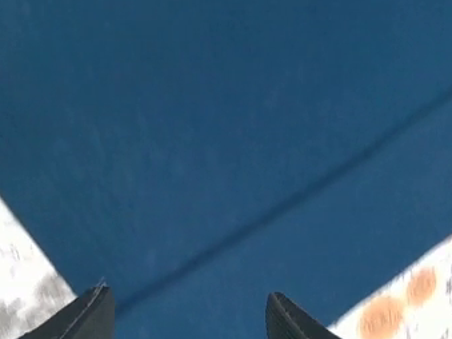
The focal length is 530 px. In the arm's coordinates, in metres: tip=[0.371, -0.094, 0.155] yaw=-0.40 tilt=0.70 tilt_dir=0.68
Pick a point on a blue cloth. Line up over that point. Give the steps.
Blue cloth: pixel (224, 110)
Spot straight below the gripper: (87, 205)
Error right in the image ≈ 0.077 m
Error up in the image ≈ 0.049 m
Image right, in the arm's axes = (cos(yaw), sin(yaw)) = (cos(-0.40), sin(-0.40)) = (0.921, -0.389)
Image up, in the arm's axes = (-sin(yaw), cos(yaw)) = (0.389, 0.921)
Move = error right × image right + error up × image up = 0.077 × (0.921, -0.389) + 0.049 × (0.389, 0.921) = (0.090, 0.015) m
Goal = tip + move = (0.371, -0.094) + (0.090, 0.015) = (0.461, -0.079) m
Distance to move = √(0.090² + 0.015²) = 0.091 m
Lined up before the move (within 0.02 m)? 0.091 ≥ 0.02, so no
